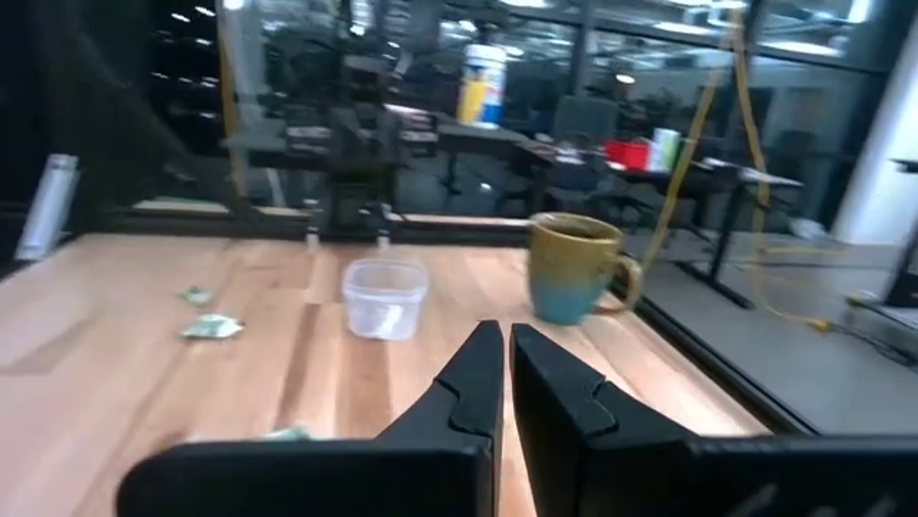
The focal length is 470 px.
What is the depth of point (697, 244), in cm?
365.1
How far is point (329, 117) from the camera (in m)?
0.548
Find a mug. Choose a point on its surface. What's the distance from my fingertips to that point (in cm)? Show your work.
Where the fingertips would meet: pixel (511, 340), depth ≈ 10.9 cm
Mug: pixel (575, 244), depth ≈ 49.0 cm
Ahead = object depth - fingertip depth = 49.0 - 10.9 = 38.1 cm
Right of the fingertips ≈ 10.5 cm
Down from the fingertips ≈ -3.5 cm
Total distance = sqrt(ahead^2 + right^2 + down^2) = sqrt(38.1^2 + 10.5^2 + (-3.5)^2) = 39.7 cm
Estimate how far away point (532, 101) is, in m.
3.575
